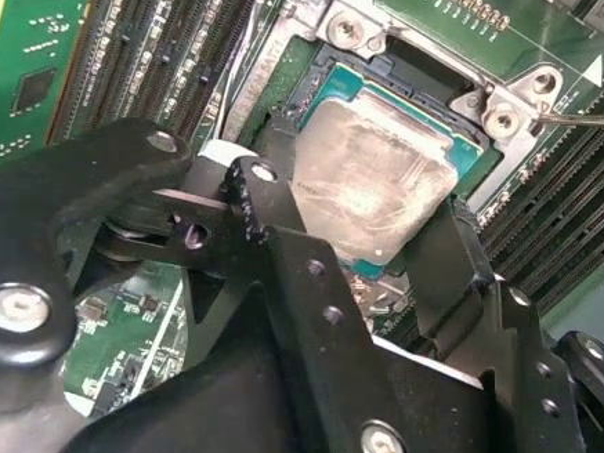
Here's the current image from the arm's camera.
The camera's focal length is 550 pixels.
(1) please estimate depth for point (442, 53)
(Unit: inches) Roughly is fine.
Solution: 5in
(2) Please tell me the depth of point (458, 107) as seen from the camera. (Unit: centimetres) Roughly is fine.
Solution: 14cm
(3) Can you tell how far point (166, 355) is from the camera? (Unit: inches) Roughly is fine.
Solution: 8in
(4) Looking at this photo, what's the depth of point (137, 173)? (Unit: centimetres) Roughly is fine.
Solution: 10cm
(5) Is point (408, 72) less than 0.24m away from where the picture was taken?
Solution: yes
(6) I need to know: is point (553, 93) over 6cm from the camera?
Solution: yes
